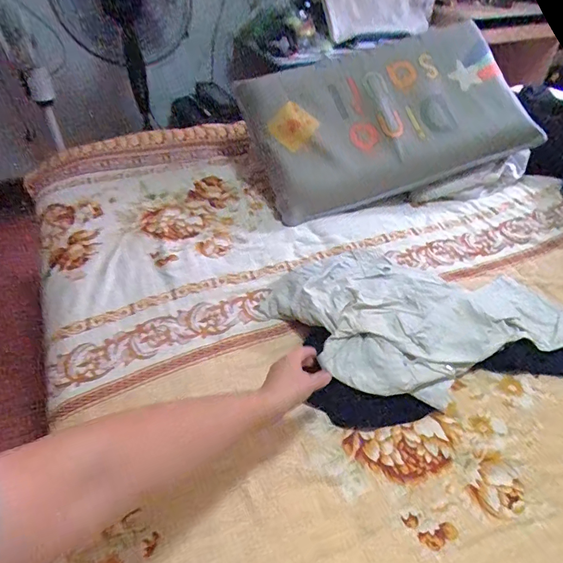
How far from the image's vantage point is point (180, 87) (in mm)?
1850

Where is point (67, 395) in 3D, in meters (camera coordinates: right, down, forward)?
(-0.317, 0.169, 0.621)

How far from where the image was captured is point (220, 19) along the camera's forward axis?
5.856ft

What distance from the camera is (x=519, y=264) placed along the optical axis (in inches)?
34.06

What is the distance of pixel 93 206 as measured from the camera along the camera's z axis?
0.90m

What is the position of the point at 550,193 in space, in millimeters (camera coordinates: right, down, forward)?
(658, -215, 1025)

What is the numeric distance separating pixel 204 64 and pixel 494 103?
4.320 ft

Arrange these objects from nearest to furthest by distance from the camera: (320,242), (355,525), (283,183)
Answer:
1. (355,525)
2. (320,242)
3. (283,183)

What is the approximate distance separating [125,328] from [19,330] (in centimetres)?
28.4

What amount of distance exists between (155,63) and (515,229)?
1339 millimetres

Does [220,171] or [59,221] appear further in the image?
[220,171]

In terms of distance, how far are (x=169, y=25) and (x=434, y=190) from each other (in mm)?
1029

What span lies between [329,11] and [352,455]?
1645 millimetres

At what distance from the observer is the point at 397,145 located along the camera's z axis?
96.2 cm

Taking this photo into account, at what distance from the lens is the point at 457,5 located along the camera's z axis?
1842 mm

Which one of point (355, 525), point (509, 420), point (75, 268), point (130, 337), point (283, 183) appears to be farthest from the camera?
point (283, 183)

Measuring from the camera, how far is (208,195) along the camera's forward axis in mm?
1002

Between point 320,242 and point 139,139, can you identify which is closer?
point 320,242

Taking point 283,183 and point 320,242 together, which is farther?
point 283,183

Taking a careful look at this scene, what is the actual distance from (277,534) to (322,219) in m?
0.64

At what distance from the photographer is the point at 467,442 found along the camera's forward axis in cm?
59.7

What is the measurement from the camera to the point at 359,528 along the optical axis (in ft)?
1.70

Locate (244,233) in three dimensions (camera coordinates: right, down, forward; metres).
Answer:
(-0.081, -0.105, 0.912)
